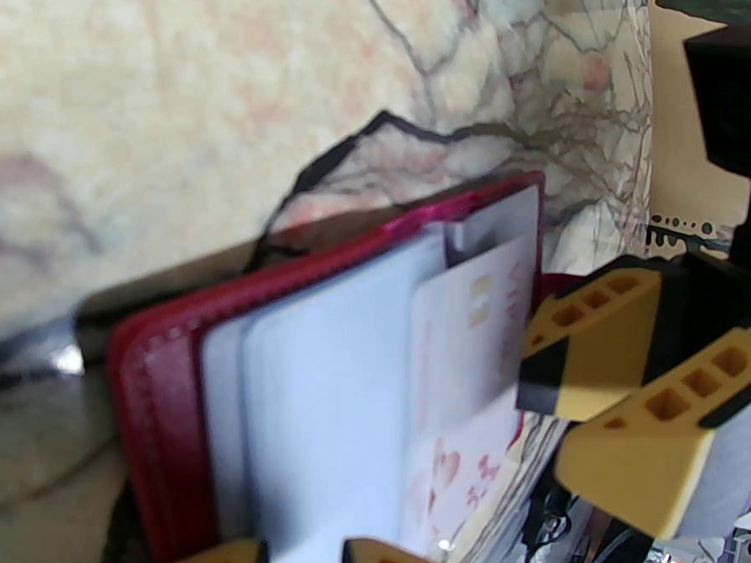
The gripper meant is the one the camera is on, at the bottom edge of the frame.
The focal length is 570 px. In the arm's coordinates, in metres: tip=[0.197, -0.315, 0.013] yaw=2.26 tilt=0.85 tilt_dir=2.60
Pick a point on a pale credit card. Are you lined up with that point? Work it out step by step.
Pale credit card: at (469, 338)
Going straight down, the gripper lands at: (275, 539)
Offset right in the image: about 0.064 m
Offset up in the image: about 0.023 m
Image right, in the arm's axes = (cos(yaw), sin(yaw)) = (cos(2.26), sin(2.26)) = (-0.636, 0.772)
Image up, in the arm's axes = (-sin(yaw), cos(yaw)) = (-0.772, -0.636)
Move = offset right * image right + offset up * image up = 0.064 * (-0.636, 0.772) + 0.023 * (-0.772, -0.636) = (-0.058, 0.035) m
Target = tip + move = (0.197, -0.315) + (-0.058, 0.035) = (0.139, -0.280) m
Length of the move = sqrt((-0.058)^2 + 0.035^2) = 0.068 m
Lined up (within 0.02 m)? 0.068 >= 0.02, so no
